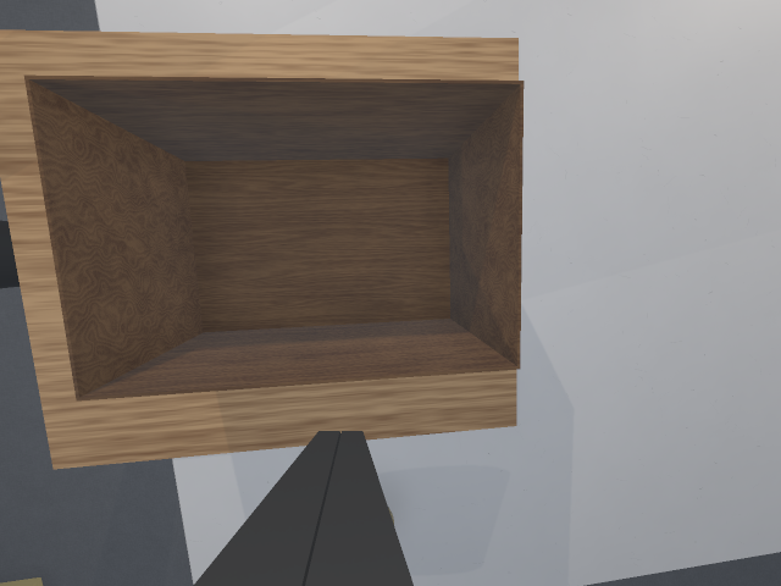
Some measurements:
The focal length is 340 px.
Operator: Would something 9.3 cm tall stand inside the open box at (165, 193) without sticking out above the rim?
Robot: yes
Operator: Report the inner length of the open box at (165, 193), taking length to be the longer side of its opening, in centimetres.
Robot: about 24.7 cm
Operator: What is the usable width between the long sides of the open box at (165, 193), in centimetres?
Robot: about 16.1 cm
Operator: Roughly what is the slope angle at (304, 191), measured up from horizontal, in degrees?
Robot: about 0°
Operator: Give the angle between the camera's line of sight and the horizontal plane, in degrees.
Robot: about 81°
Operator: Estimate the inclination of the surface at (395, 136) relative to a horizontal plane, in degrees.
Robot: about 90°
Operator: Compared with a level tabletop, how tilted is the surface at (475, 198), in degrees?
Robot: about 90°
